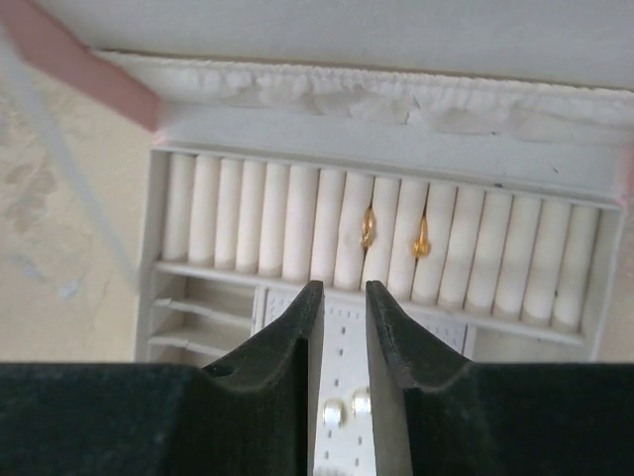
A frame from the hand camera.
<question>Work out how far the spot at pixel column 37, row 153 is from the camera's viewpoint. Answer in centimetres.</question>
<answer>34.2cm.</answer>
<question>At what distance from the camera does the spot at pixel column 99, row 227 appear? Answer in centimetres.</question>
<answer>33.4cm.</answer>
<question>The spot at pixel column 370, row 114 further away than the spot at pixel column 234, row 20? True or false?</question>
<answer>True.</answer>
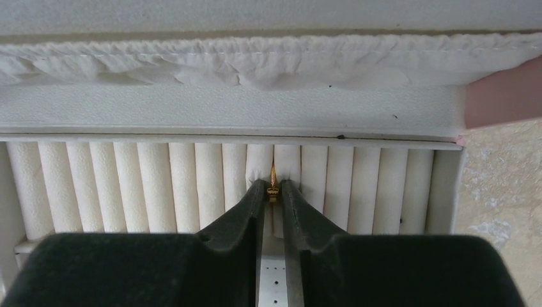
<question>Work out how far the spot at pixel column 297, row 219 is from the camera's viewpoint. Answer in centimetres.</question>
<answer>9.2cm.</answer>
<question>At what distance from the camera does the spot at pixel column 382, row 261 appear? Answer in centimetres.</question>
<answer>3.3cm.</answer>
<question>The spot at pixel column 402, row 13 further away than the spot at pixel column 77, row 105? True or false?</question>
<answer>False.</answer>
